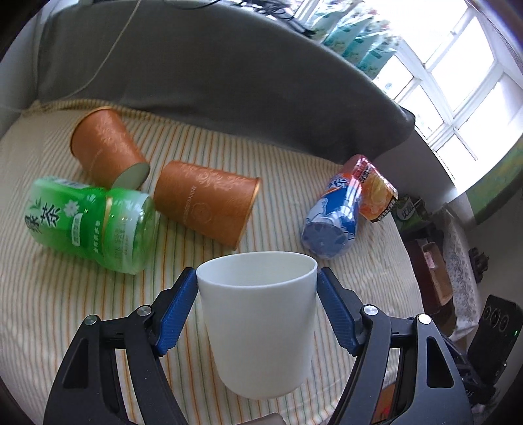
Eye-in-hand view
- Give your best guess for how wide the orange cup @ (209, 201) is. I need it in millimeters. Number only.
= 55
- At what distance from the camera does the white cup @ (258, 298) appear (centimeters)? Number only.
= 8.7
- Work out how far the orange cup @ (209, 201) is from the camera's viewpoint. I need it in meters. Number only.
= 0.157
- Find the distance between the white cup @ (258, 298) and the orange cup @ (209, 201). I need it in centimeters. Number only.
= 9.5
